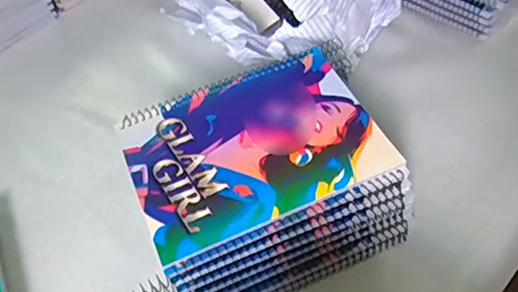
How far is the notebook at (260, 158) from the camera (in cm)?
41.7
